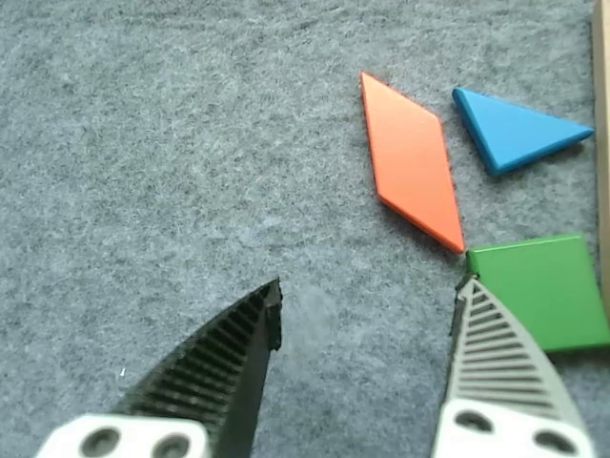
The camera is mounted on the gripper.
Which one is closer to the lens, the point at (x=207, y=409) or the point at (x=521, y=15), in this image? point at (x=207, y=409)
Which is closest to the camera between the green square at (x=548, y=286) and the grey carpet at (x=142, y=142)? green square
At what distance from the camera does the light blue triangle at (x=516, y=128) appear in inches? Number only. 5.7
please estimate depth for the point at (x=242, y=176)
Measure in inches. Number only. 6.7
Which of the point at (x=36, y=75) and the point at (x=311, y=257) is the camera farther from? point at (x=36, y=75)
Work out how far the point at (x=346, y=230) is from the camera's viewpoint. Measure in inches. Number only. 6.2
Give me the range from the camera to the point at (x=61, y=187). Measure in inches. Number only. 7.3
